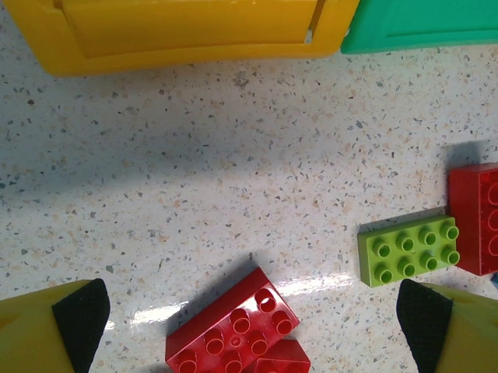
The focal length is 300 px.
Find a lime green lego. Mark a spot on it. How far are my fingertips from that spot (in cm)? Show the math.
Where the fingertips would meet: pixel (253, 297), depth: about 9.3 cm
Lime green lego: pixel (400, 252), depth: about 18.0 cm
Ahead = object depth - fingertip depth = 18.0 - 9.3 = 8.7 cm
Right of the fingertips: about 8.9 cm
Down from the fingertips: about 0.5 cm
Total distance = sqrt(ahead^2 + right^2 + down^2) = sqrt(8.7^2 + 8.9^2 + 0.5^2) = 12.5 cm
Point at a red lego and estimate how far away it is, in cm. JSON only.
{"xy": [237, 328], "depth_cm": 14.9}
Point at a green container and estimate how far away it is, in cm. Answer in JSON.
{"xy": [384, 25], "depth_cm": 12.4}
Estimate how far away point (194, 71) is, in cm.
15.0
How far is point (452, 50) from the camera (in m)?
0.183
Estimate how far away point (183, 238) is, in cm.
15.8
